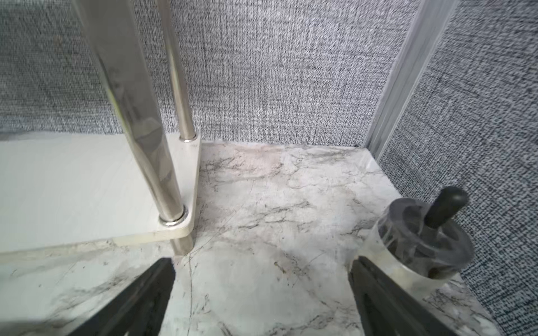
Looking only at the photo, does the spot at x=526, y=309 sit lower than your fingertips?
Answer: Yes
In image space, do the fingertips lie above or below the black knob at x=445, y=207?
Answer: Below
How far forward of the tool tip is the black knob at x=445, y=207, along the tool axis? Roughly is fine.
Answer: 2 inches
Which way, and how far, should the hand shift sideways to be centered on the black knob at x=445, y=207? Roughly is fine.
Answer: Right by 6 inches
